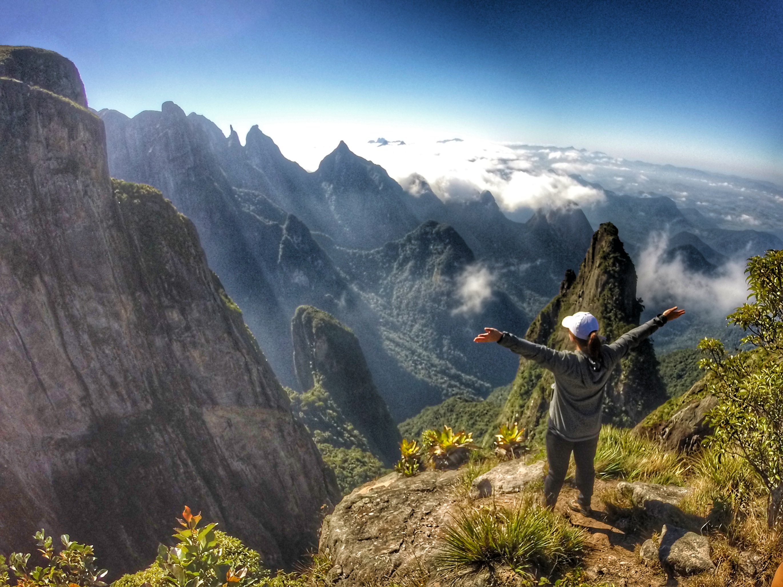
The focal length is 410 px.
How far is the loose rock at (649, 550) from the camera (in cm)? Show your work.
Endpoints: (649, 538), (649, 562)
Real span ~ 26.8 cm
Apparent span = 562 - 538 = 24 px
Distance = focal length * real span / apparent span = 410 * 26.8 / 24 = 457.8 cm
